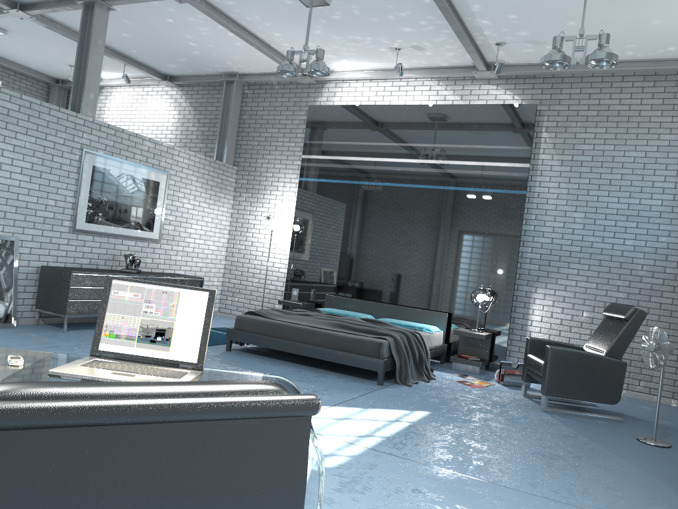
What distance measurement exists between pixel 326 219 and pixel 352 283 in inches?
41.6

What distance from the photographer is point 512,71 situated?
7634 millimetres

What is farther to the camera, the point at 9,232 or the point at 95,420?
the point at 9,232

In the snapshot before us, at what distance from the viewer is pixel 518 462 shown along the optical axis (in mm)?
3841

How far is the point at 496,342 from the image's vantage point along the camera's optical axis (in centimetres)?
759

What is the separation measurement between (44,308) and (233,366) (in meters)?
2.44

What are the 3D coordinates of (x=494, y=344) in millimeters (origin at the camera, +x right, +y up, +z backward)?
(2008, -1160, -7595)

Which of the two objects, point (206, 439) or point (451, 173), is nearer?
point (206, 439)

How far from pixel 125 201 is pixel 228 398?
7543 millimetres

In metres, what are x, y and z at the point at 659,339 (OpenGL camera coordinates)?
(2.61, -0.69, -4.78)

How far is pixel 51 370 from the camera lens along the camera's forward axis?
1.68 meters

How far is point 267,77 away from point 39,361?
26.8 ft

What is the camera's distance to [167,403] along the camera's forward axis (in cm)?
66

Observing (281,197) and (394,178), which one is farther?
(281,197)

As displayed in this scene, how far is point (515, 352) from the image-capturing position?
7.62 meters

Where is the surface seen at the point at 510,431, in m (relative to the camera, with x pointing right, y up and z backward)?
(1.35, -1.40, -4.63)

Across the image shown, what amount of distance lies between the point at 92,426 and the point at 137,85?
11376 millimetres

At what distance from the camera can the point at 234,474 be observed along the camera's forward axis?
74 centimetres

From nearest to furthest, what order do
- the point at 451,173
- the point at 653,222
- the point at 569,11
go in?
the point at 569,11, the point at 653,222, the point at 451,173

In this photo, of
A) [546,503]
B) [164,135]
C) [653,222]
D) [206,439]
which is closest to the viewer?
[206,439]

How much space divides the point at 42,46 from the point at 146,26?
2.69 m

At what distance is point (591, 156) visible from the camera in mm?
7371

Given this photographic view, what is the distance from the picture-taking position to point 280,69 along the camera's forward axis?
6368 millimetres
